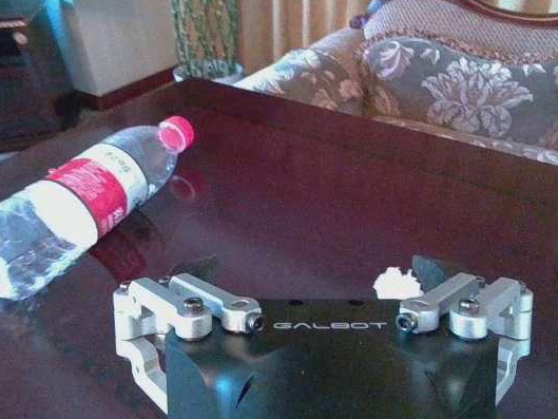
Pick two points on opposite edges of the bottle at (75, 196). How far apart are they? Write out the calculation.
True size ≈ 6.2 cm
Opposite edges: (58, 167), (101, 238)
Apparent size = √((101 - 58)² + (238 - 167)²) = 83 px
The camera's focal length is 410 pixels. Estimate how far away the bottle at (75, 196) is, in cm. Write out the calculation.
Distance = focal length × true size / apparent size = 410 × 6.2 / 83 = 30.6 cm
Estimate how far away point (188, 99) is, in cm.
56.3
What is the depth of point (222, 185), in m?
0.394
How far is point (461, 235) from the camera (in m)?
0.323
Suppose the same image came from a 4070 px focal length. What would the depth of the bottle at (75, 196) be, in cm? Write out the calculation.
Distance = focal length × true size / apparent size = 4070 × 6.2 / 83 = 304.0 cm
